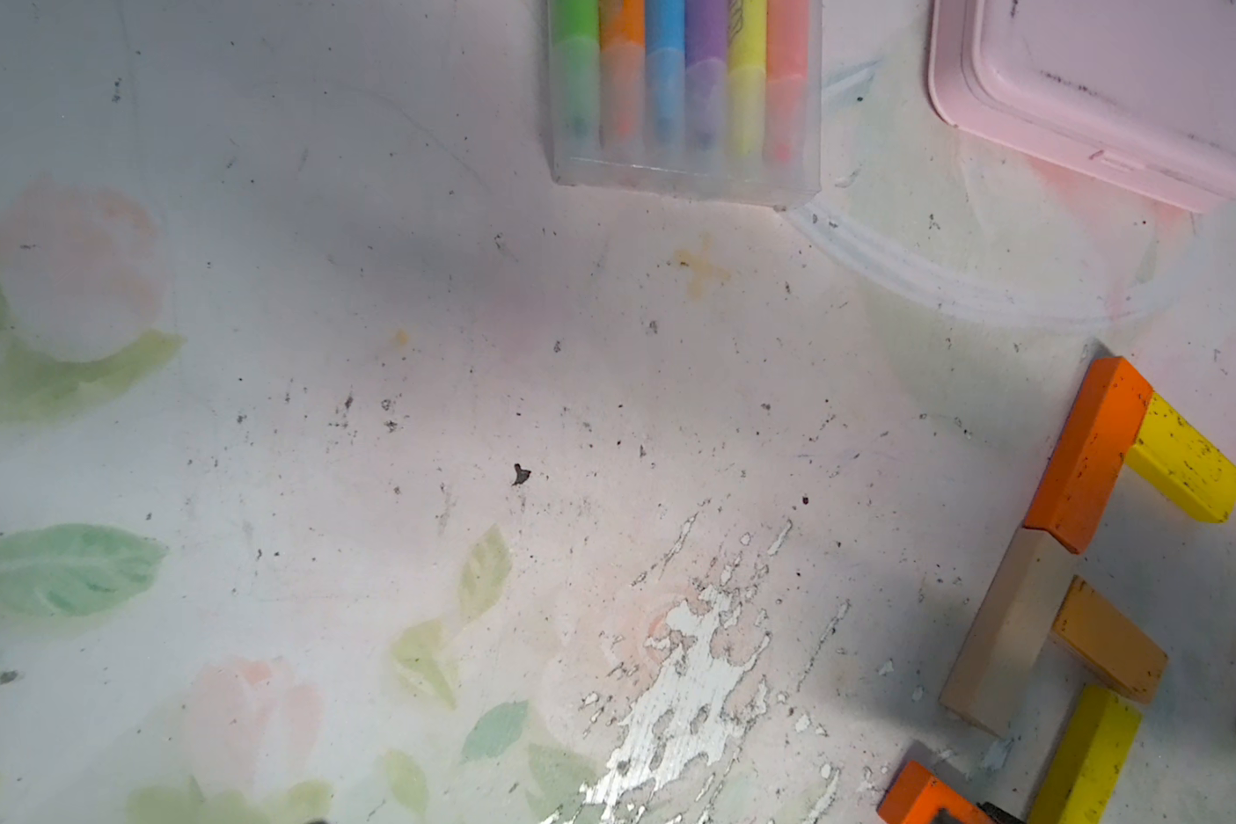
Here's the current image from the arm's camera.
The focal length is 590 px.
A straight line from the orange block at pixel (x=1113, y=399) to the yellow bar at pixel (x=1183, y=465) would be 6.4 cm long.
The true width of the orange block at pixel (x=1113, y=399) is 3.3 cm.
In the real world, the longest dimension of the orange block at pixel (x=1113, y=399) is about 8.9 cm.
